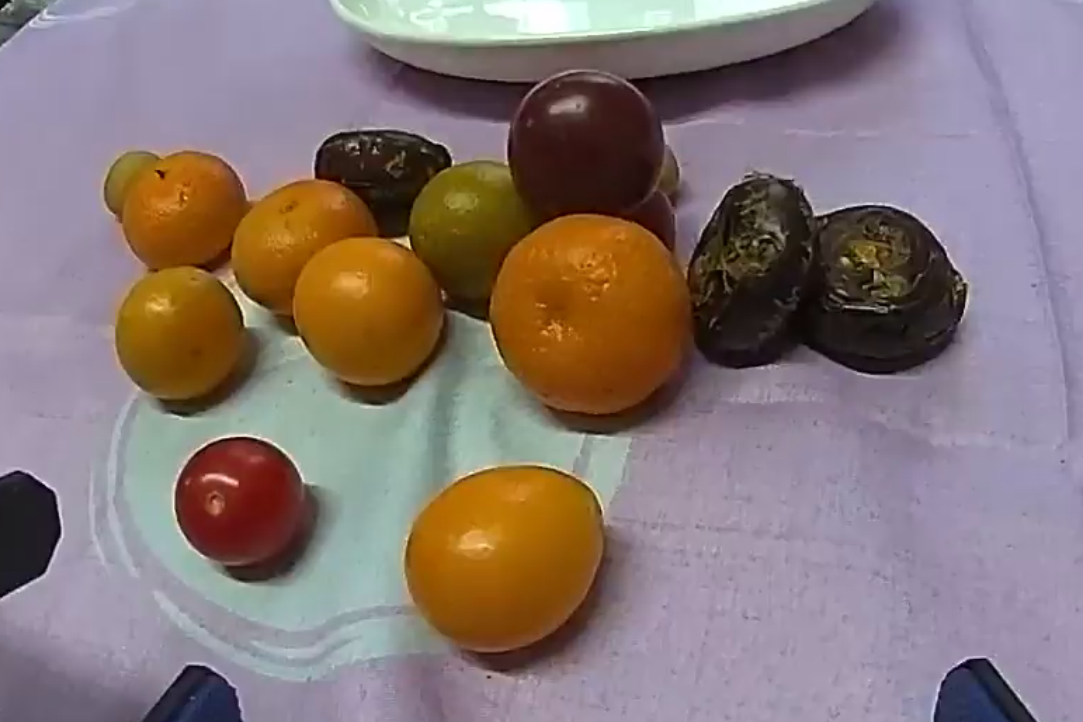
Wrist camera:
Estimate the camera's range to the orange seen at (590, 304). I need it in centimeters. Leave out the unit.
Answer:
18.3
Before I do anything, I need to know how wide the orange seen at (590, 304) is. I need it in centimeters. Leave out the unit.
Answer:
4.5
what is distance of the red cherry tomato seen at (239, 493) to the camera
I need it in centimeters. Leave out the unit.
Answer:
17.5
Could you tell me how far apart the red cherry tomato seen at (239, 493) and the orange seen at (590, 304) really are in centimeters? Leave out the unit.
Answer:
8.6
